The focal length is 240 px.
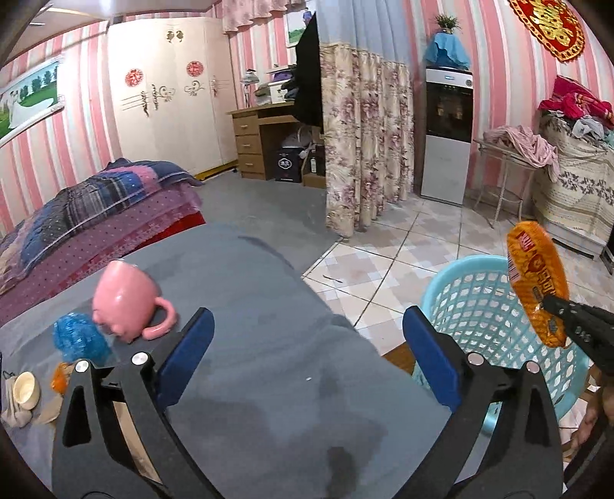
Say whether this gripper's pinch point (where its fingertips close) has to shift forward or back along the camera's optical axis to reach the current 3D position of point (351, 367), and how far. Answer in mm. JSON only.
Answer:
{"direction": "forward", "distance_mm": 46}

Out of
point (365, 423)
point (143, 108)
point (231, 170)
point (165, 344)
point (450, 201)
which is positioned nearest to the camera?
point (165, 344)

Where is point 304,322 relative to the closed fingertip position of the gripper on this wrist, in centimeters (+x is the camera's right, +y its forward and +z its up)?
(-0.2, 9.1, -4.1)

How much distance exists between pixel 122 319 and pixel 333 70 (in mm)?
1025

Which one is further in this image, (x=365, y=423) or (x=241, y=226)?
(x=241, y=226)

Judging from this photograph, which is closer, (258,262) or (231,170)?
(258,262)

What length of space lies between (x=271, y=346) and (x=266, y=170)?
220.4 centimetres

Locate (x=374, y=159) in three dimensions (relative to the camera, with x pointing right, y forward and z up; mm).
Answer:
(341, 1118, 431)

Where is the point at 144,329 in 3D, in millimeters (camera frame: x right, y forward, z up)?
(-173, 198, -91)

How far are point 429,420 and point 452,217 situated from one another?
5.183ft

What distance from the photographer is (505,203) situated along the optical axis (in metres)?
1.40

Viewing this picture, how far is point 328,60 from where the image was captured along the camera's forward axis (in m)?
0.75

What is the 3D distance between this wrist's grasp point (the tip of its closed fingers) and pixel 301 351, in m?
0.09

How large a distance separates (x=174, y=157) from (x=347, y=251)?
2193 mm

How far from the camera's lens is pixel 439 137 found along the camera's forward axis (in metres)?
1.36

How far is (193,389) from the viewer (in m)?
0.16

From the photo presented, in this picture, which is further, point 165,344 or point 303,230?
point 303,230

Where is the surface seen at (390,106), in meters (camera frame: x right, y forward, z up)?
(0.469, 1.113, 0.773)

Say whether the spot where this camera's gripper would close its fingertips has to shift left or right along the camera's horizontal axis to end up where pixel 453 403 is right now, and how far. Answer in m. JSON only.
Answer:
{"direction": "right", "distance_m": 0.048}

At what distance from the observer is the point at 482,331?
304 millimetres

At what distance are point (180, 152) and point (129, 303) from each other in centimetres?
262.3

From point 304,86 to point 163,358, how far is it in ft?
5.66

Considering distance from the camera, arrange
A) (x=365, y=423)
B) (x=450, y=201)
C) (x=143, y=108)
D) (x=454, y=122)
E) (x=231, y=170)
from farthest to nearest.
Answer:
(x=231, y=170) > (x=143, y=108) > (x=450, y=201) > (x=454, y=122) > (x=365, y=423)

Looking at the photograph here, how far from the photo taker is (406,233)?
126.6 cm

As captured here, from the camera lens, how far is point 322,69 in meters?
0.79

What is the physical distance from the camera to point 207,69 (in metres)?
2.08

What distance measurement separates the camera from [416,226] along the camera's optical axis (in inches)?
51.82
